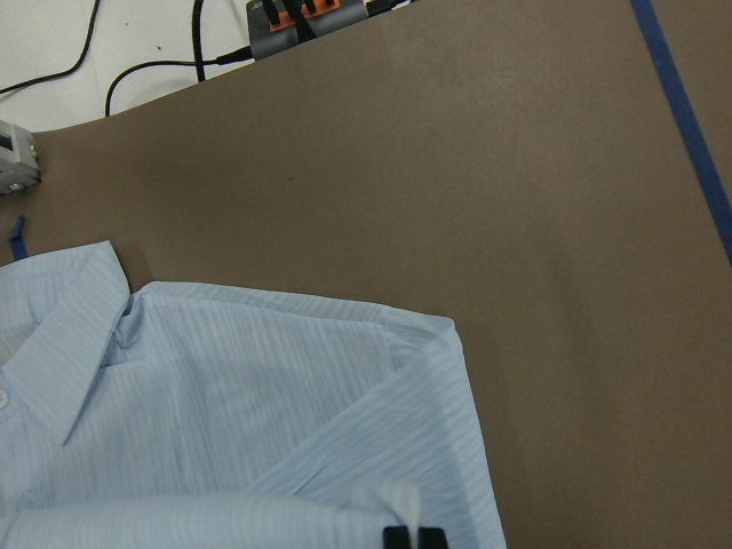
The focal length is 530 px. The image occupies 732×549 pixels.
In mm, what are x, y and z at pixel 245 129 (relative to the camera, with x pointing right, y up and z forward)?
(-75, 88, 326)

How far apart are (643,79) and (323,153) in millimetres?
183

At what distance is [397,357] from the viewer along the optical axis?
29.0cm

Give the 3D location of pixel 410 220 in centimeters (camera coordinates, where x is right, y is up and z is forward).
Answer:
(2.4, 3.0, 30.1)

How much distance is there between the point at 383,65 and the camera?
0.32 meters

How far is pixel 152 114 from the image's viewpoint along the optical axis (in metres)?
0.34

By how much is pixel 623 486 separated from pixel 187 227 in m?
0.28

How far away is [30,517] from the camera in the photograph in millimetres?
212

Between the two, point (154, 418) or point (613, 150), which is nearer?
point (613, 150)

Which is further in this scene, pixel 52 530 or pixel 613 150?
pixel 613 150

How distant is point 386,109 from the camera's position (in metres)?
0.31

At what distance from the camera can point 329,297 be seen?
0.30m

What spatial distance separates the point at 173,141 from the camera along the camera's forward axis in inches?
13.11

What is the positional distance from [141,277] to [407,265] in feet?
0.54

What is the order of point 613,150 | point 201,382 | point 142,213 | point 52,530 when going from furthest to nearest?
point 142,213, point 201,382, point 613,150, point 52,530

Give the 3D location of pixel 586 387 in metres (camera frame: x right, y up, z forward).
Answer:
(0.113, -0.059, 0.273)

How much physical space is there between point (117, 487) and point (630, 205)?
0.33 m

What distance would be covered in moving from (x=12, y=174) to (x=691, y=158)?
39.2 cm

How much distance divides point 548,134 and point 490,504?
19.8 cm

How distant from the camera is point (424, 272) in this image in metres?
0.30

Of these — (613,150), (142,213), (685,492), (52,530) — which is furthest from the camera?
(142,213)

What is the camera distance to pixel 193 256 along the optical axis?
32.2 cm

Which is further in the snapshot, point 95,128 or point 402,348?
point 95,128
